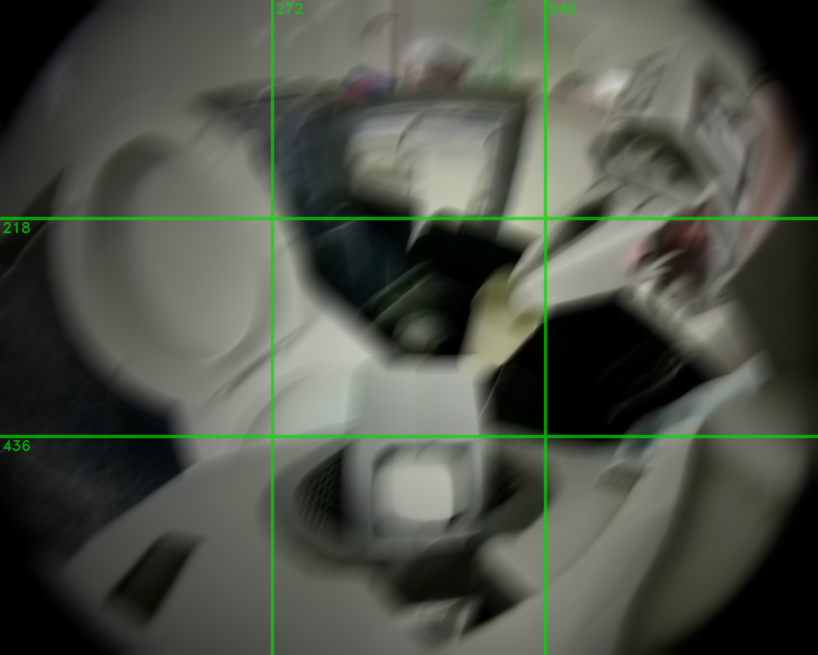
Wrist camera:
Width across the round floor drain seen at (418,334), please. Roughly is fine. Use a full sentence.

In reality, the round floor drain seen at (418,334) is 0.20 m wide.

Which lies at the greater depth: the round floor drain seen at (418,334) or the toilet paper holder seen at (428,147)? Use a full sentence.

Measured from the camera, the farther of the round floor drain seen at (418,334) and the toilet paper holder seen at (428,147) is the round floor drain.

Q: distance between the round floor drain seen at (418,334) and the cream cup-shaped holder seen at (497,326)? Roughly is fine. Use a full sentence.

Measured in 3D, the distance from the round floor drain seen at (418,334) to the cream cup-shaped holder seen at (497,326) is 0.40 m.

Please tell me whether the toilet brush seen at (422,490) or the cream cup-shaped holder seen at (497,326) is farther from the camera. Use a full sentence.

As for the toilet brush seen at (422,490) and the cream cup-shaped holder seen at (497,326), the farther away is the cream cup-shaped holder.

